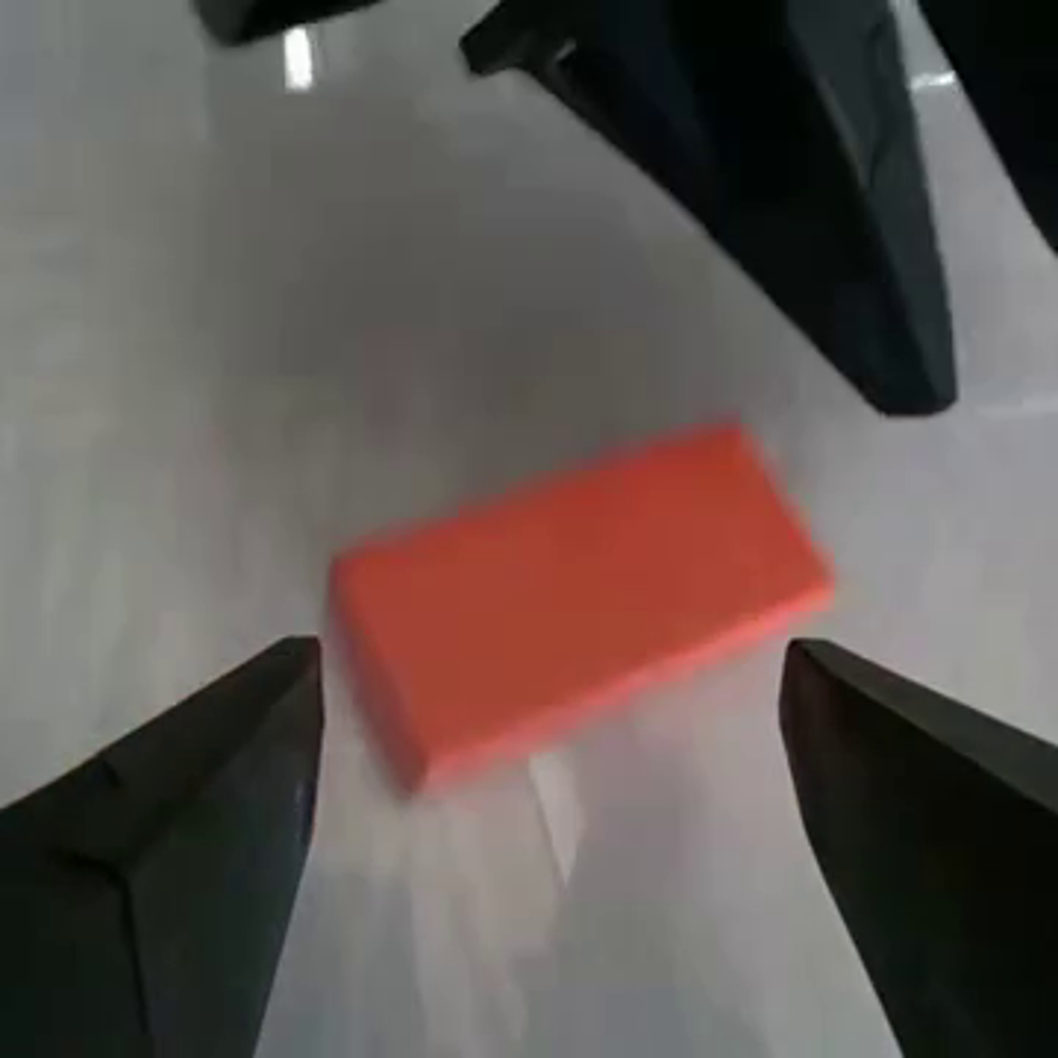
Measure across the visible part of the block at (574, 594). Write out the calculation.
Actual size: about 3.2 cm
Opposite edges: (525, 486), (622, 700)
Apparent size = sqrt((622 - 525)^2 + (700 - 486)^2) = 235 px
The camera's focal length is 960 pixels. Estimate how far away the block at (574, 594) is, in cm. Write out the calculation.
Distance from the camera = focal length * actual size / apparent size = 960 * 3.2 / 235 = 13.1 cm
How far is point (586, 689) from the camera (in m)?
0.12
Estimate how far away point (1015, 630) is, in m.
0.15
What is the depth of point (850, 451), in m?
0.16
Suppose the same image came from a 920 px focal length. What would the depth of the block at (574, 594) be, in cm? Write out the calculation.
Distance from the camera = focal length * actual size / apparent size = 920 * 3.2 / 235 = 12.5 cm
